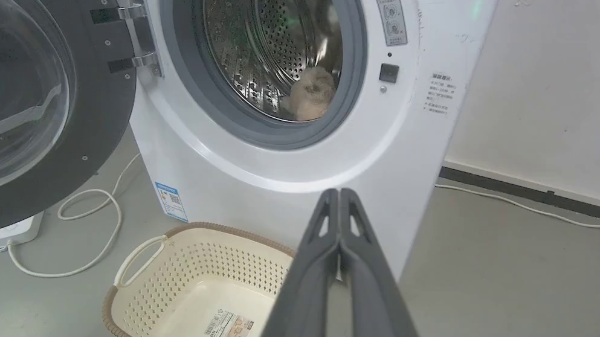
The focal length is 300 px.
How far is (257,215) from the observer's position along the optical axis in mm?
637

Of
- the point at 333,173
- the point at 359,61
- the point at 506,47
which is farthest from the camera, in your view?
the point at 506,47

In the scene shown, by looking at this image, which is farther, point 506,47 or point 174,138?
point 506,47

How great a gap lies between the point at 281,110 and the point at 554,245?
0.84m

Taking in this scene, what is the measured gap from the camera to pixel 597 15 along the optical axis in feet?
1.97

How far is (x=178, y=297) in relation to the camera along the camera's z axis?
0.64 meters

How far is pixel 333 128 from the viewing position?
18.13 inches

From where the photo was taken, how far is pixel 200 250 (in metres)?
0.64

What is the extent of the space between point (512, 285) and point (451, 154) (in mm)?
435

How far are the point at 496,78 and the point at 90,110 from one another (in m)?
0.92

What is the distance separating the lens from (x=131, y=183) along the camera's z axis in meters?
0.98

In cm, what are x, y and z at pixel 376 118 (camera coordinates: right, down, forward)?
(10.9, -7.1, 41.9)

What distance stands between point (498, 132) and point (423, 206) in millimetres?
585

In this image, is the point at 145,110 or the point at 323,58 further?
the point at 323,58

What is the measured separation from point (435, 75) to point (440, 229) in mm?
593

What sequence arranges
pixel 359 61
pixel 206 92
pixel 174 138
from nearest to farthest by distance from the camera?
pixel 359 61 < pixel 206 92 < pixel 174 138

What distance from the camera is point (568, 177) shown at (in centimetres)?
79.3

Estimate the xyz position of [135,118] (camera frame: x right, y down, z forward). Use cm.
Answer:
(-33.5, -10.2, 64.1)

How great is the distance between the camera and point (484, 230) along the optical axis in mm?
789

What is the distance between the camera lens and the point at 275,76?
2.941 feet

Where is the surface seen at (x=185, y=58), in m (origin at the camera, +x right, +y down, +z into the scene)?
(-0.194, -0.186, 0.530)

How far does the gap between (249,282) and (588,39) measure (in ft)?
3.22

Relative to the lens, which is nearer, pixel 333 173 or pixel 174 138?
pixel 333 173
